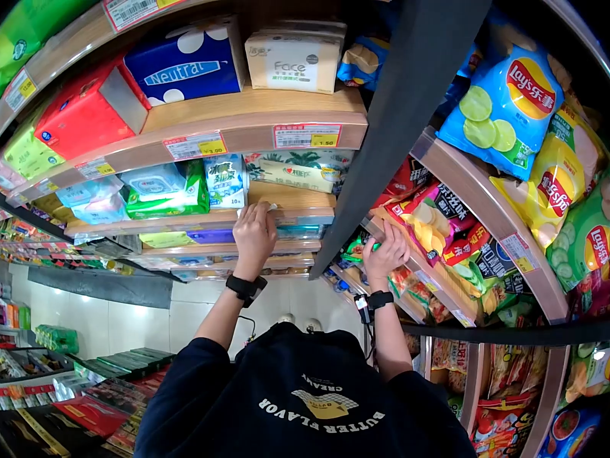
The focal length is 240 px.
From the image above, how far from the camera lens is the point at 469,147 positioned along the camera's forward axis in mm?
192

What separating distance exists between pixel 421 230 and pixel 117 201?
0.620m

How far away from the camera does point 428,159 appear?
0.778 ft

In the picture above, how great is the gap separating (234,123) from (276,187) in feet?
0.861

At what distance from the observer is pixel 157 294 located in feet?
4.119

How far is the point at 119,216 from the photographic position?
398mm

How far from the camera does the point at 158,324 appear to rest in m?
1.196

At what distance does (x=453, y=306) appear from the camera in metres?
0.420

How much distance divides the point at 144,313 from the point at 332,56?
1.654 meters

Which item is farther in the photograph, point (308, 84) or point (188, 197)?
point (188, 197)

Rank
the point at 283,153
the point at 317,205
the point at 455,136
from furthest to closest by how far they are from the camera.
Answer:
the point at 317,205
the point at 283,153
the point at 455,136

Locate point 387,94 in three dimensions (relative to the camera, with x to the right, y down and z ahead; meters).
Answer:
(0.073, -0.117, 0.172)

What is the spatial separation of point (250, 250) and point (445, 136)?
0.336 m

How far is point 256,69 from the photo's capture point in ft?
0.722

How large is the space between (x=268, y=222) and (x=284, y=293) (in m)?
0.954

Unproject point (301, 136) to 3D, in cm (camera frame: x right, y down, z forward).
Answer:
(-0.3, -9.7, 23.4)

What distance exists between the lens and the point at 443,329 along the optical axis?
1.616 feet

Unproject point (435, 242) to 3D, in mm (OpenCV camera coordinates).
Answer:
(252, 24, 403)

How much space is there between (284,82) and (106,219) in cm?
48.5

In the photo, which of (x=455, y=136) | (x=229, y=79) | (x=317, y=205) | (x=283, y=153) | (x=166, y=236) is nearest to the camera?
(x=455, y=136)

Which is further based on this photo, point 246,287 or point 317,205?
point 317,205

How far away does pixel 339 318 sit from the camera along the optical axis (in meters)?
1.309

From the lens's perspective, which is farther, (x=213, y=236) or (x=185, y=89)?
(x=213, y=236)
